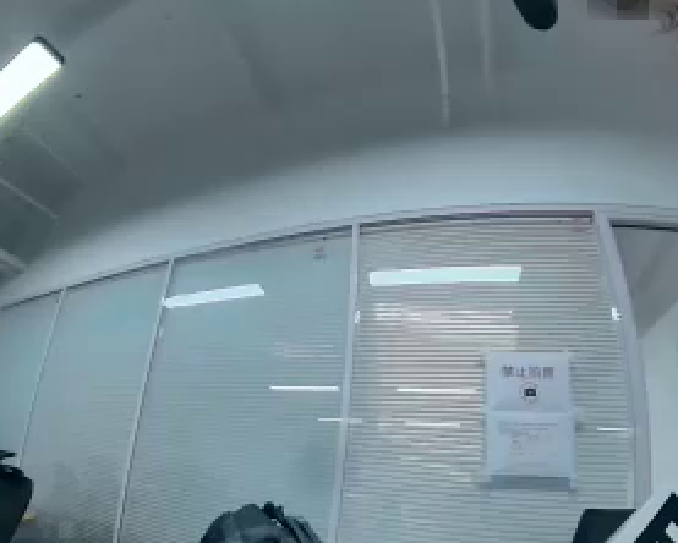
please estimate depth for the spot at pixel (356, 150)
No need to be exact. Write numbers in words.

Seven feet.

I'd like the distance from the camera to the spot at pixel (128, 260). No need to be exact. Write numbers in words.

Seven feet.

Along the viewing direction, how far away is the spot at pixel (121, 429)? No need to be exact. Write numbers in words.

Five feet.

